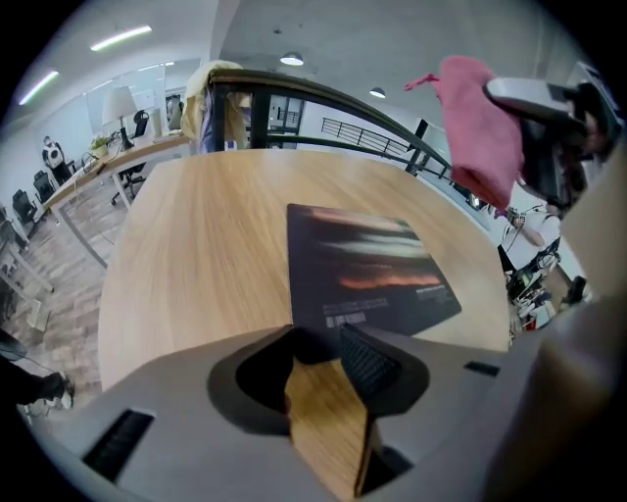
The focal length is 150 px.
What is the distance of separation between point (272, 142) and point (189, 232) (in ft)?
1.855

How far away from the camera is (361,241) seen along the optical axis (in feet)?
0.625

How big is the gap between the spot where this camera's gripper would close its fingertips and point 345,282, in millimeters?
45

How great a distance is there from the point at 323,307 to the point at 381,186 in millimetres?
393

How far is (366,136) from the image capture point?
449.1 centimetres

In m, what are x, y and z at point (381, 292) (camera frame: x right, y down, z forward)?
(0.072, 0.044, 0.142)

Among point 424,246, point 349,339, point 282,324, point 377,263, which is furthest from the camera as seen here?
point 424,246

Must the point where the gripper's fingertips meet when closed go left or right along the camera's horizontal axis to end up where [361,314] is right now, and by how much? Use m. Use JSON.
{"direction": "right", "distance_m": 0.036}

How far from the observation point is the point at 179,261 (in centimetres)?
11.5

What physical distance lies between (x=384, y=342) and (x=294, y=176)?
0.311 m

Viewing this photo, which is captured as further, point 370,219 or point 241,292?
point 370,219

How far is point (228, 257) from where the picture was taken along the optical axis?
13.2 cm

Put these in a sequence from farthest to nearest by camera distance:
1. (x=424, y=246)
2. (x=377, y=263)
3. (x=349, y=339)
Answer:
(x=424, y=246) → (x=377, y=263) → (x=349, y=339)

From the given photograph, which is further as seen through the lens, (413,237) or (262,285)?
(413,237)

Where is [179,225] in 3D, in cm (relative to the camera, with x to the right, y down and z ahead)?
(-16.1, -3.0, 14.2)

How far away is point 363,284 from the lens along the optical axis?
0.474 ft

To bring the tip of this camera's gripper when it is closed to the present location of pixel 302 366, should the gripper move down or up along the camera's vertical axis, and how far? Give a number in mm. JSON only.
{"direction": "down", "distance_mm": 27}

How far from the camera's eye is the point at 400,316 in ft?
0.417

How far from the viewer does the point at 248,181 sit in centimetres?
23.9

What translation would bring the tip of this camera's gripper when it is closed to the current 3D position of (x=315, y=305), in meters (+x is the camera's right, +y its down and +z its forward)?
(-0.005, -0.007, 0.010)

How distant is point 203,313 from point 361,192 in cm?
34.1

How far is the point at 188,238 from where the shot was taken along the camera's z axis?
134mm

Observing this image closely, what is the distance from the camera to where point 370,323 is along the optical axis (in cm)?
12.9

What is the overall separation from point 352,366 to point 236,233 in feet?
0.531

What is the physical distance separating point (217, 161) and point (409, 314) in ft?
1.537

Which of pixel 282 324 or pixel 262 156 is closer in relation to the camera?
pixel 282 324

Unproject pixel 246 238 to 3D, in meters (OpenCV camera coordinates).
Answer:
(-0.072, -0.013, 0.152)
